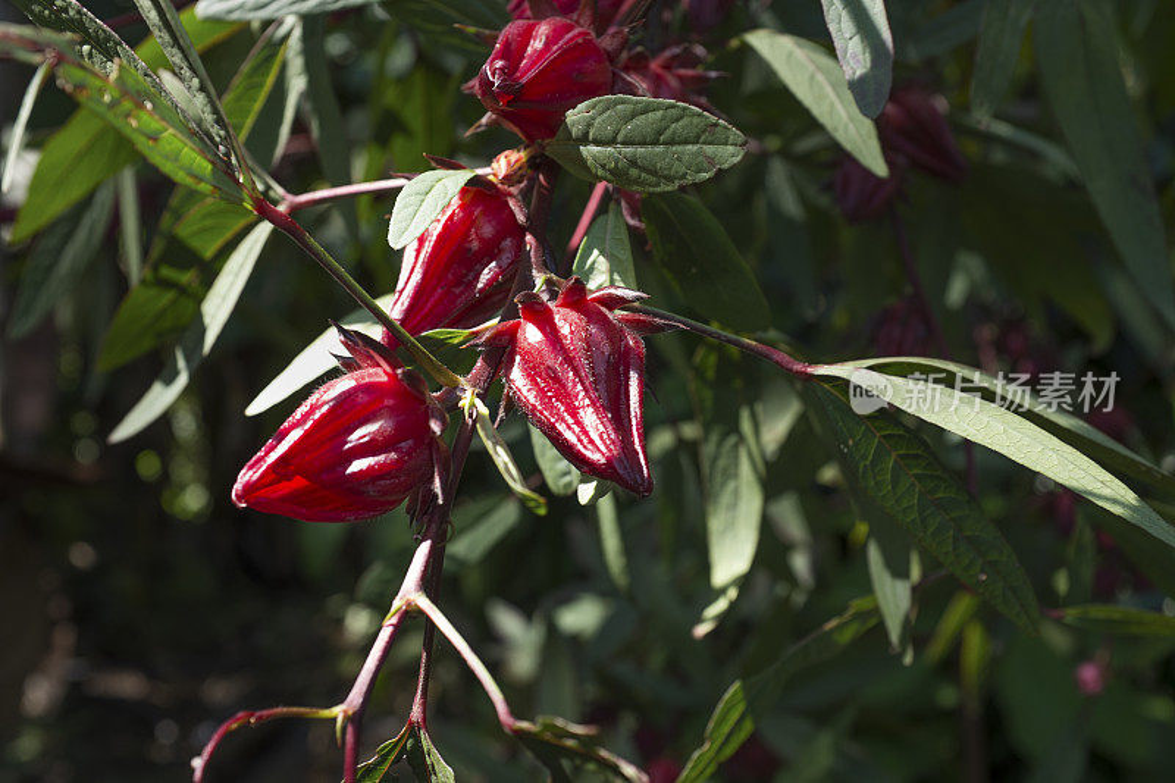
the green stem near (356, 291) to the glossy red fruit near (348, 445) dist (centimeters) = 3
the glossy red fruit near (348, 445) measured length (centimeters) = 4
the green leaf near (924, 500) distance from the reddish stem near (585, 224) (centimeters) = 10
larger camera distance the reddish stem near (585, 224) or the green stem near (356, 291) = reddish stem
